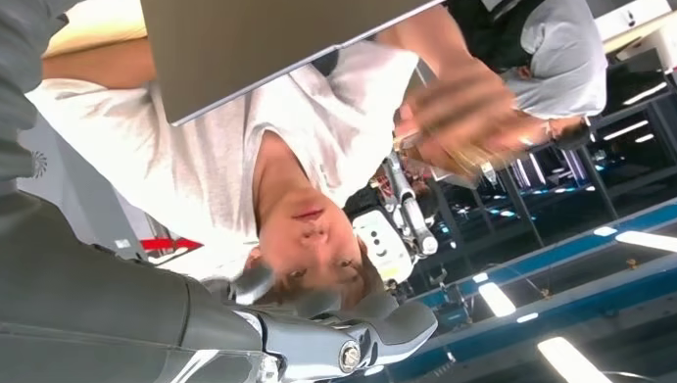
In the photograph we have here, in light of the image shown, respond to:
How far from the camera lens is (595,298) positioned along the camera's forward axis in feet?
12.510

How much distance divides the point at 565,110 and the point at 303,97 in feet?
6.644

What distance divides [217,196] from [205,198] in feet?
0.052

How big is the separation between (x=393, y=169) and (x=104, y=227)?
4.401 ft

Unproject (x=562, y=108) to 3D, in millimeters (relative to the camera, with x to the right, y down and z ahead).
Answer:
(1136, -424, 2249)

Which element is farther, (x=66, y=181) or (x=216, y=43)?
(x=66, y=181)

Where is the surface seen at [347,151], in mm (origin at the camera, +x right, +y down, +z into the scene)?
(12, -60, 653)

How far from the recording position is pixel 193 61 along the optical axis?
306 mm

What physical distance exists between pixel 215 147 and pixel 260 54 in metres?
0.333

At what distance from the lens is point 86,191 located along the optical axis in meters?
1.418

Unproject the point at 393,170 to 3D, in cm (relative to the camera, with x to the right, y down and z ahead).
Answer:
(27.4, -10.4, 222.1)

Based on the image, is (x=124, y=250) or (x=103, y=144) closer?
(x=103, y=144)

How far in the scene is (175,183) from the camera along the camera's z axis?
0.580 meters

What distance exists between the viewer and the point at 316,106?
0.641 meters

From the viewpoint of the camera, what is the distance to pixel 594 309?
151.49 inches

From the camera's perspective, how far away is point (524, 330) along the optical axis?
389.1 cm

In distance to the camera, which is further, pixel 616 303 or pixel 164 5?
pixel 616 303

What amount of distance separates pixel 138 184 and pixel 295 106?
24.2cm

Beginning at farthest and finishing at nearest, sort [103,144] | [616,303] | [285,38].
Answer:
[616,303] > [103,144] > [285,38]

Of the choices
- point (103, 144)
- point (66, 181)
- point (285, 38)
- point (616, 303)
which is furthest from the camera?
point (616, 303)

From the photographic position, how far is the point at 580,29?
2.046 metres

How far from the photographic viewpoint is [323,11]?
0.288 meters

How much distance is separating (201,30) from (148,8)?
0.057 meters
